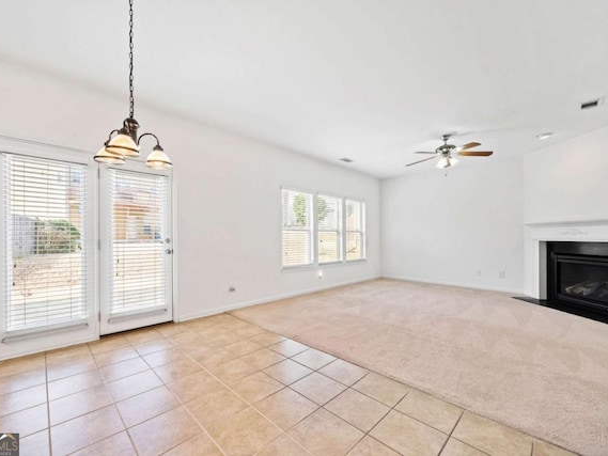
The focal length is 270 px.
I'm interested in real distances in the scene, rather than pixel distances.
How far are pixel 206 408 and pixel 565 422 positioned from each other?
2350 mm

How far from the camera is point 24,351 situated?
2.57 meters

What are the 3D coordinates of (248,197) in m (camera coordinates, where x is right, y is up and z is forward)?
(-0.96, 0.53, 4.53)

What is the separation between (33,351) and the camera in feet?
8.59

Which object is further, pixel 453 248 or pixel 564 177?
pixel 453 248

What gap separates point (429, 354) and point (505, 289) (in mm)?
4149

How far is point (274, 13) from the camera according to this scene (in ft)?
6.62

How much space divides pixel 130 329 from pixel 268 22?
3.65 meters

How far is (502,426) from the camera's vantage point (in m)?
1.75

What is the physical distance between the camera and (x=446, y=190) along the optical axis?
21.7 ft

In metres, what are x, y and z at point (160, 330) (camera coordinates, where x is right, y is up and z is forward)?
(-1.82, -1.29, 3.34)

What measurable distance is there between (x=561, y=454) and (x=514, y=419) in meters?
0.27

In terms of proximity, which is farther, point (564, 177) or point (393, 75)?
point (564, 177)

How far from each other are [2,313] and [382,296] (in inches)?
208

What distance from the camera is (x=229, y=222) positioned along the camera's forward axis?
13.9 feet

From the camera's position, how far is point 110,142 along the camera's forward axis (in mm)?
1763

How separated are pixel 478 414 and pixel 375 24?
2928 mm

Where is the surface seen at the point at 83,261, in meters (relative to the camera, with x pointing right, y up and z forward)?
(-2.46, -0.37, 2.90)

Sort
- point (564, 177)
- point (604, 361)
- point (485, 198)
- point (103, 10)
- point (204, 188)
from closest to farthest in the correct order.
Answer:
point (103, 10) < point (604, 361) < point (204, 188) < point (564, 177) < point (485, 198)

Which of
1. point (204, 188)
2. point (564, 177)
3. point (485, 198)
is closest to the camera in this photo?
point (204, 188)

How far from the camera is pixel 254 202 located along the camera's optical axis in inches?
182

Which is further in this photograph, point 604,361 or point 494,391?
point 604,361

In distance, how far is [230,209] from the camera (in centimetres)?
426
